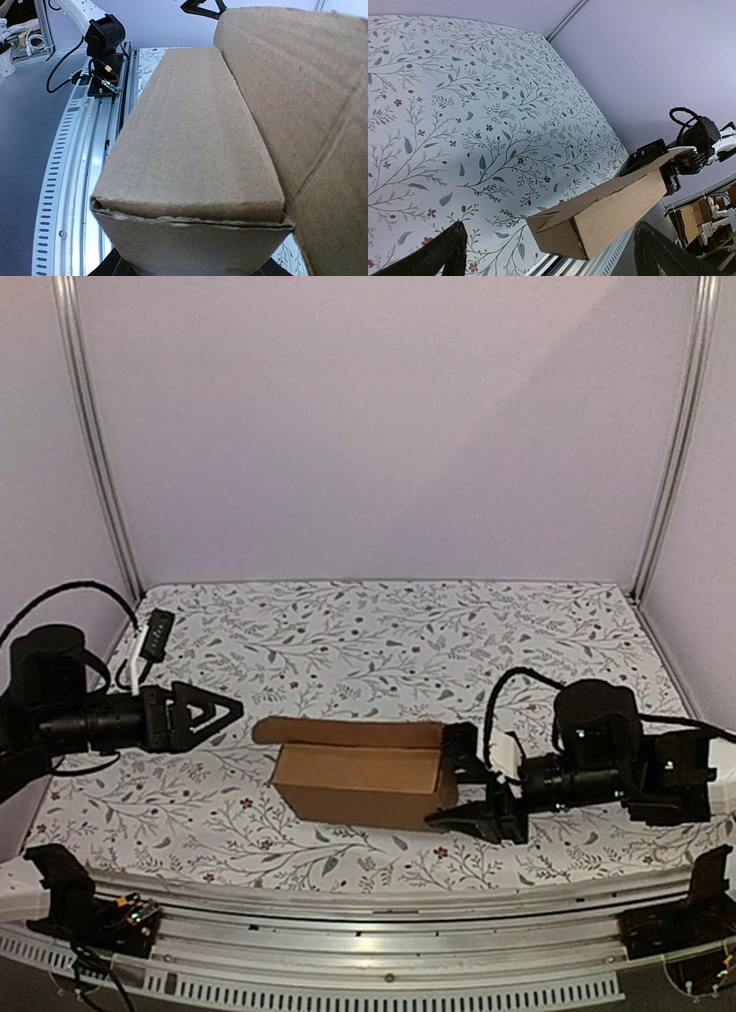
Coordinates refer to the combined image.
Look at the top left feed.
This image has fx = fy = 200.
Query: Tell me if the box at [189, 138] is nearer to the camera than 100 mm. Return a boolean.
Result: True
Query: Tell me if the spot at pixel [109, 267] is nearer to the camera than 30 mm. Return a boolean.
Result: False
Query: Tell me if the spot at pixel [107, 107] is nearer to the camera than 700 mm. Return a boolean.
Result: True
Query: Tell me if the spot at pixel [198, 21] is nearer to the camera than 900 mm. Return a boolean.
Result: True
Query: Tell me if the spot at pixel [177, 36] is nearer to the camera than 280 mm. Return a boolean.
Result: False
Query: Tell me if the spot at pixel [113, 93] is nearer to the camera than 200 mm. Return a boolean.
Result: False
